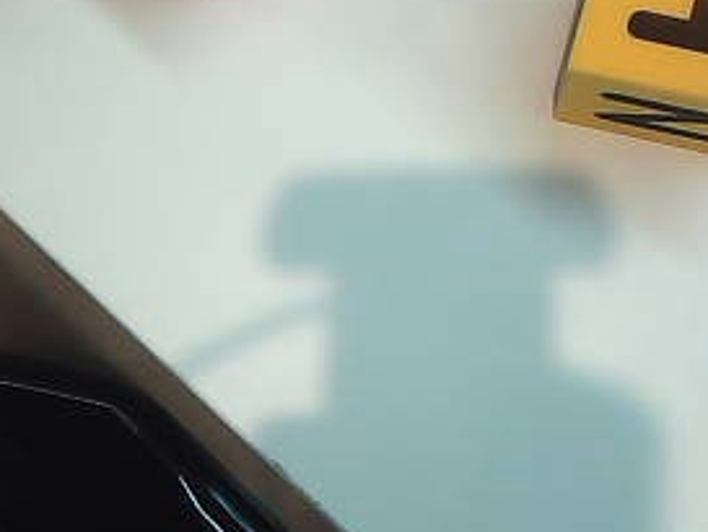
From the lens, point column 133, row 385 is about 1.093 m away.
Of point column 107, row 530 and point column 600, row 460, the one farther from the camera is point column 107, row 530.
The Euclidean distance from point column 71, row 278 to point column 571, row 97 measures 0.143 m.
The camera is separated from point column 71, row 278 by 0.325 m.
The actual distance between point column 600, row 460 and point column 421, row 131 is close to 0.097 m.
